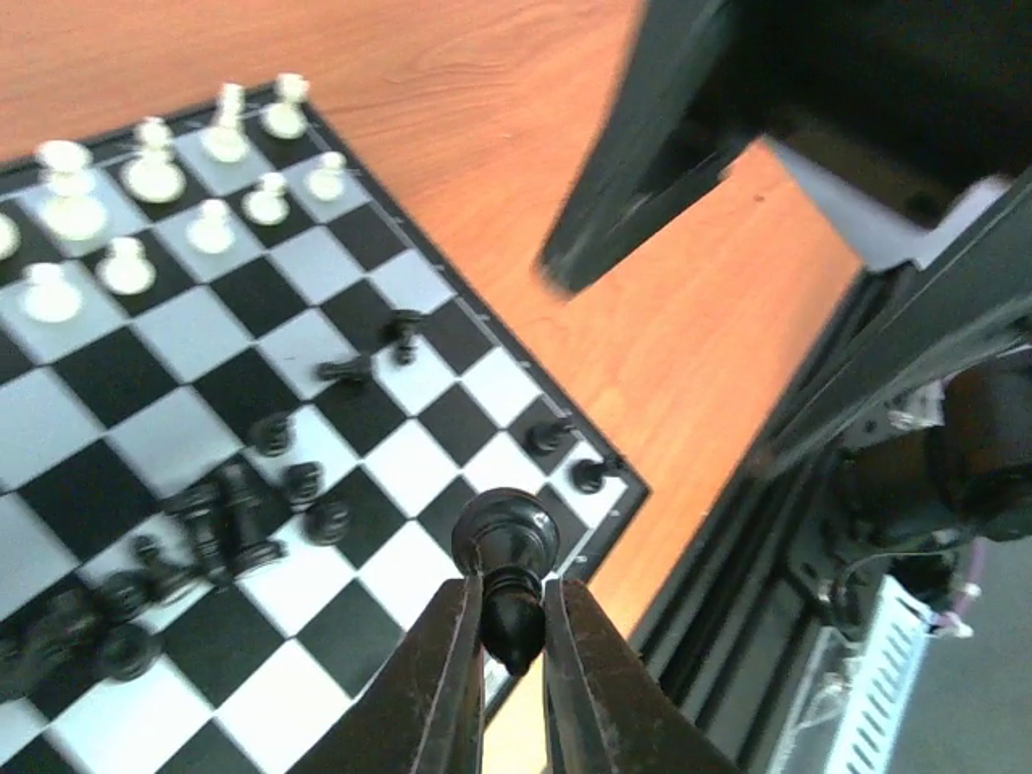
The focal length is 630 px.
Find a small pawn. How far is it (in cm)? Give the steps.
Position in the image: (266, 208)
Edges: (244, 199), (284, 199)
Apparent size = 284 − 244 = 40 px
Real size ≈ 1.7 cm
Depth = focal length × real size ÷ apparent size = 630 × 1.7 ÷ 40 = 26.8 cm
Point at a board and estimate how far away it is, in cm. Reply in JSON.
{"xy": [134, 395], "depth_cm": 22.4}
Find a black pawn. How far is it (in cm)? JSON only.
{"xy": [589, 474], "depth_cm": 30.0}
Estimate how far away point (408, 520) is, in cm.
25.6
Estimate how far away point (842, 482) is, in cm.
40.7
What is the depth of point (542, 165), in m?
0.406
